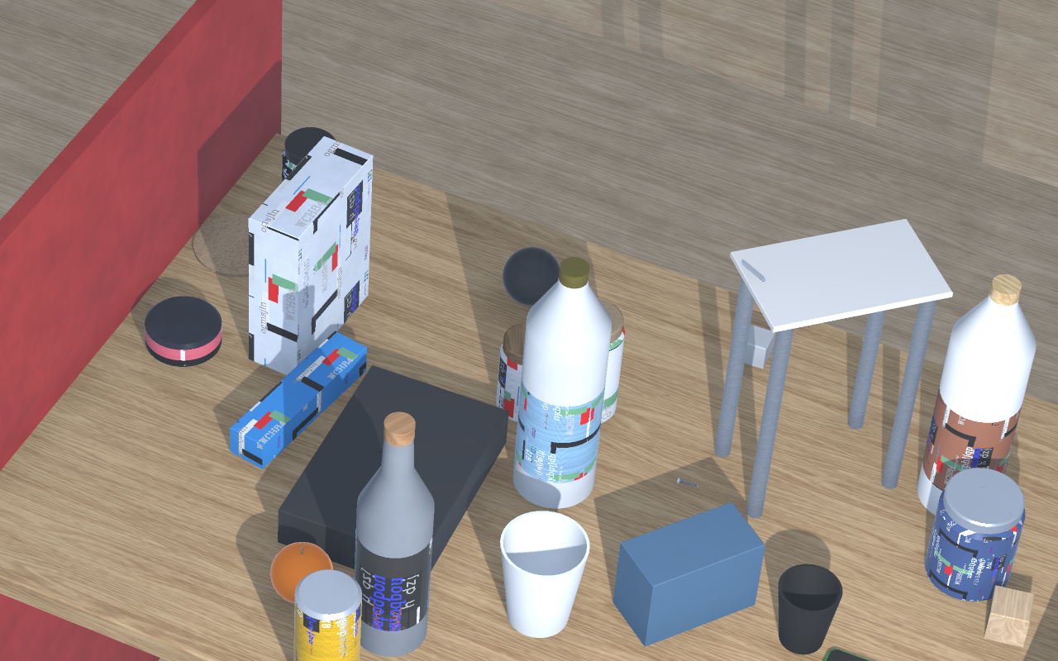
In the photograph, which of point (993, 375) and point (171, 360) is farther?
point (171, 360)

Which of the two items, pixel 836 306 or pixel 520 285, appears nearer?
pixel 836 306

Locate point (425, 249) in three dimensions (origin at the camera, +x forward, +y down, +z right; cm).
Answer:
(351.8, -9.3, -12.0)

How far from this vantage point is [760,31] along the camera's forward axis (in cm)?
490.0

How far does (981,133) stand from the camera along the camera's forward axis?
4.75m

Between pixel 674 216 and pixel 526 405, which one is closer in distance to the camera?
pixel 526 405

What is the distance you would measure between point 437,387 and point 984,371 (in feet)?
1.95

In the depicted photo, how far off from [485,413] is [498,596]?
0.22m

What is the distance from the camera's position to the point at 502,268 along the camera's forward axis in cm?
350.4

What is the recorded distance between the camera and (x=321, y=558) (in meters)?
3.09

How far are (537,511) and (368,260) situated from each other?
46.3 centimetres

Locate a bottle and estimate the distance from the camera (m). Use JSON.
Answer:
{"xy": [562, 391], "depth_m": 3.114}

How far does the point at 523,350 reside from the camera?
10.694 ft

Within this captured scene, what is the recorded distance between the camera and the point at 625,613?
3125 millimetres

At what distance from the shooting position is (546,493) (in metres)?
3.22

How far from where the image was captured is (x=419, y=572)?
9.851ft

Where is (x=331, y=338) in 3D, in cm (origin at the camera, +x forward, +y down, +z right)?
(334.8, 0.9, -21.8)

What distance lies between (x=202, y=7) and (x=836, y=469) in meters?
0.86
